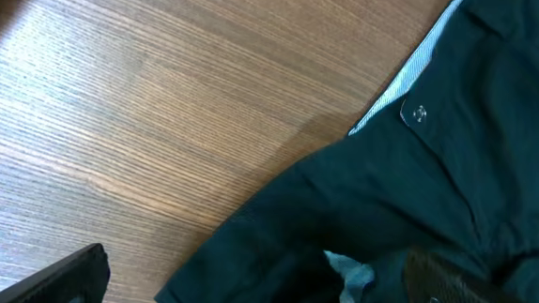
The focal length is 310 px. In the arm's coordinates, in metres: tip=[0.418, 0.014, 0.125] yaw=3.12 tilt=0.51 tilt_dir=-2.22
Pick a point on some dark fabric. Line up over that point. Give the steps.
Dark fabric: pixel (438, 182)
Going straight down, the gripper lands at: (198, 187)
Offset right in the image ≈ 0.224 m
Offset up in the image ≈ -0.004 m
Image right, in the arm's axes = (cos(yaw), sin(yaw)) = (cos(3.12), sin(3.12)) = (-1.000, 0.022)
Image up, in the arm's axes = (-sin(yaw), cos(yaw)) = (-0.022, -1.000)
Move = offset right × image right + offset up × image up = 0.224 × (-1.000, 0.022) + (-0.004) × (-0.022, -1.000) = (-0.224, 0.009) m
Goal = tip + move = (0.418, 0.014) + (-0.224, 0.009) = (0.194, 0.023) m
Distance to move = √((-0.224)² + 0.009²) = 0.224 m
Lined up before moving (within 0.02 m)? 0.224 ≥ 0.02, so no
